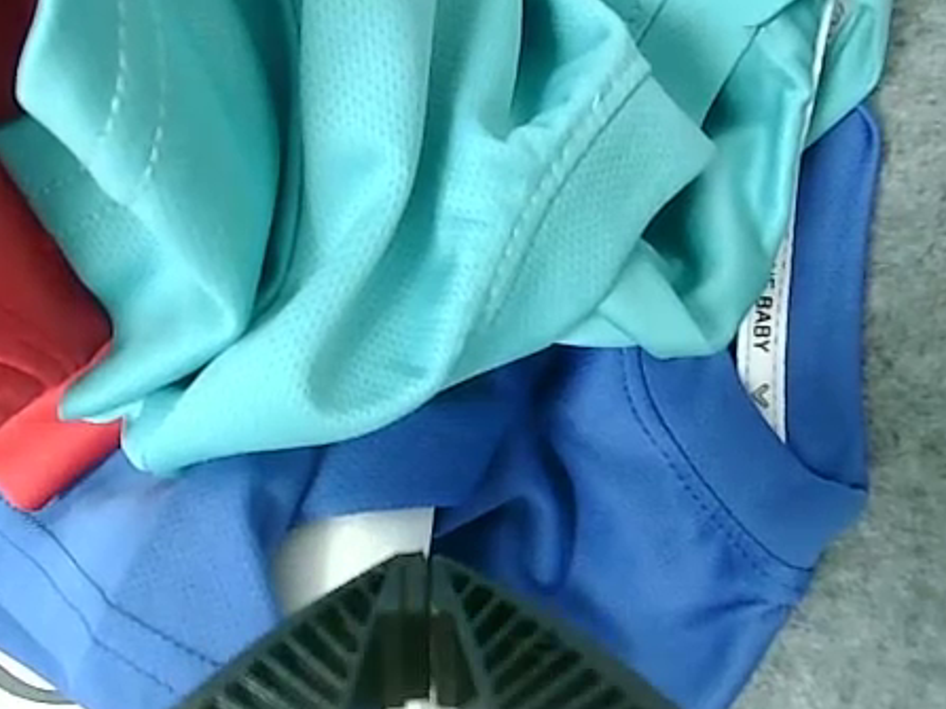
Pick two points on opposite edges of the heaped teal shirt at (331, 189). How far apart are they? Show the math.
Real size ≈ 14.0 cm
Edge pixels: (24, 189), (794, 189)
Size in pixels = 794 - 24 = 770 px
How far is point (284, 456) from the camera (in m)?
0.158
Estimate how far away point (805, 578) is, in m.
0.202
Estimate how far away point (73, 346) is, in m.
0.161
